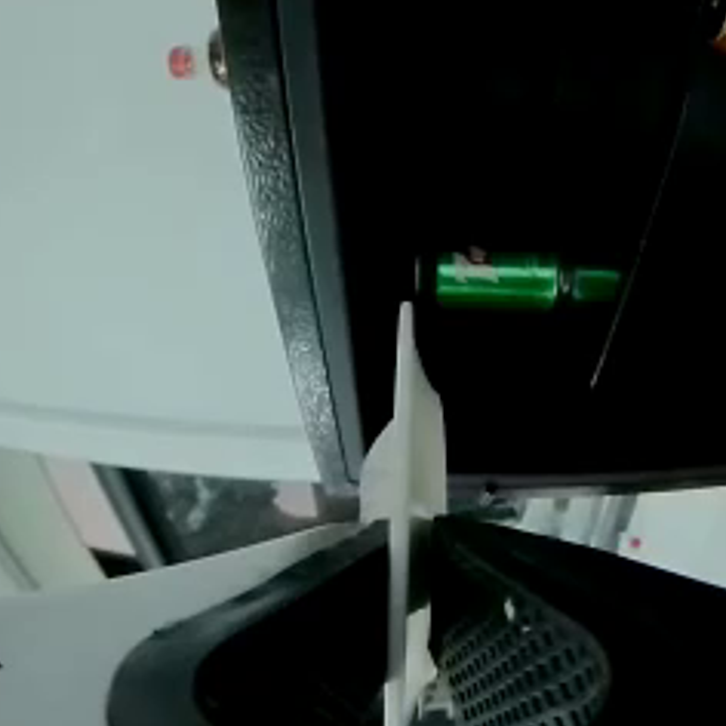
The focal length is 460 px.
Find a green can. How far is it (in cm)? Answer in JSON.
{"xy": [506, 281], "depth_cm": 34.7}
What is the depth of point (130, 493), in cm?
118.3
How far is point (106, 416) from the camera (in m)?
0.727
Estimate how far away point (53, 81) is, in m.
0.449
